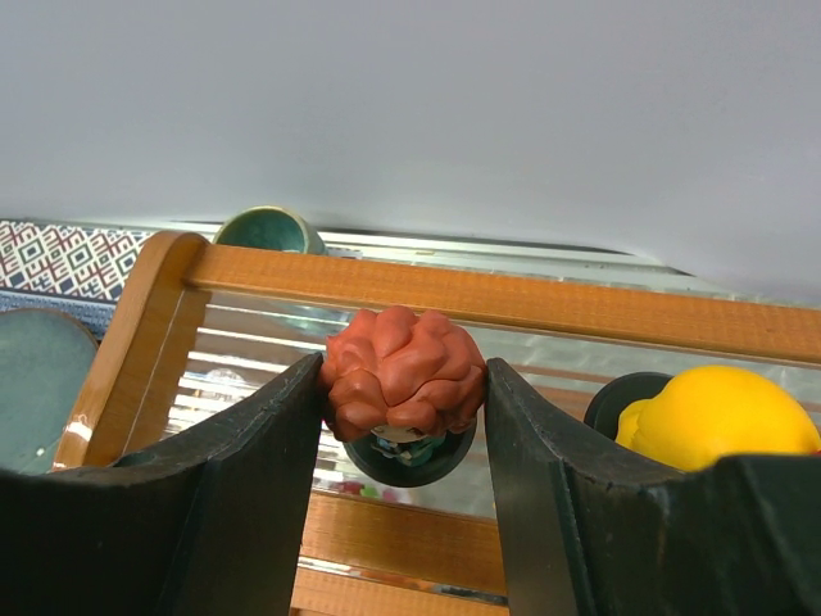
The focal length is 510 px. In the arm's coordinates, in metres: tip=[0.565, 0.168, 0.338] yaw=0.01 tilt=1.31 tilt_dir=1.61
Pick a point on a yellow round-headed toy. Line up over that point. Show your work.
Yellow round-headed toy: at (716, 411)
Going straight down, the gripper lands at: (402, 368)
Error right in the picture ≈ 0.074 m
Error up in the picture ≈ -0.020 m
Picture right, in the arm's axes = (cos(yaw), sin(yaw)) = (cos(0.01), sin(0.01)) = (1.000, 0.010)
Picture up, in the arm's axes = (-sin(yaw), cos(yaw)) = (-0.010, 1.000)
Move = error right * picture right + error up * picture up = 0.074 * (1.000, 0.010) + (-0.020) * (-0.010, 1.000) = (0.074, -0.019) m
Goal = tip + move = (0.565, 0.168) + (0.074, -0.019) = (0.639, 0.149) m
Length of the move = sqrt(0.074^2 + (-0.019)^2) = 0.076 m
Already lined up (within 0.02 m)? 0.076 >= 0.02, so no
